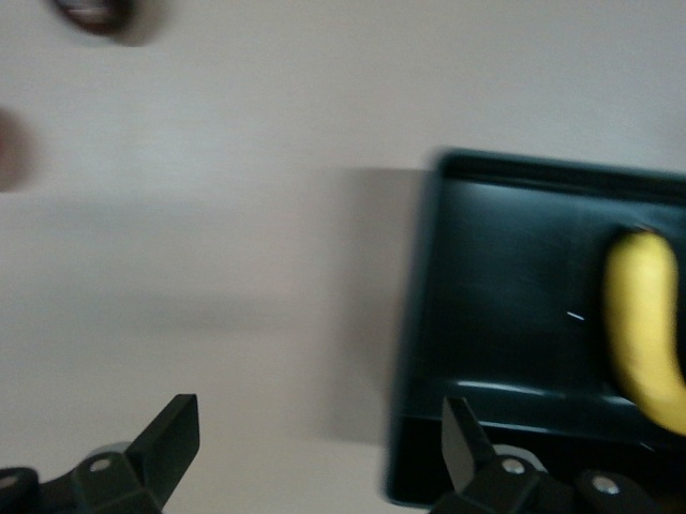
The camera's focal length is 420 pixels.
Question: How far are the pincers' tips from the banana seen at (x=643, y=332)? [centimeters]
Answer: about 28.4 centimeters

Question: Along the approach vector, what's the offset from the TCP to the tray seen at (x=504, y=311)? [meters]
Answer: about 0.197 meters

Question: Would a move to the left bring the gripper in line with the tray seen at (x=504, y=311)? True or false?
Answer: false

